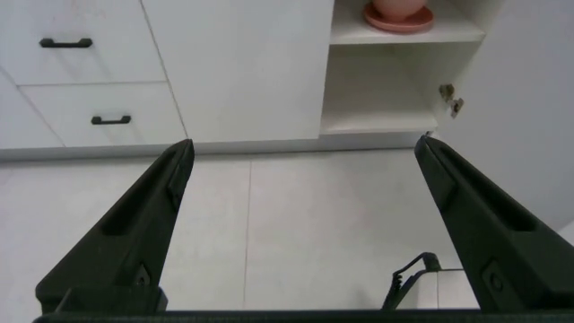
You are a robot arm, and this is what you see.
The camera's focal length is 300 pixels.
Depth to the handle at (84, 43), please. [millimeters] 618
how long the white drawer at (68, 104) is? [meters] 0.360
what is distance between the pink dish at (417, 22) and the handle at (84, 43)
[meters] 0.744
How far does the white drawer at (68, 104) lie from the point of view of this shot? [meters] 0.752
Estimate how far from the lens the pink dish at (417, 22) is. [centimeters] 68.9
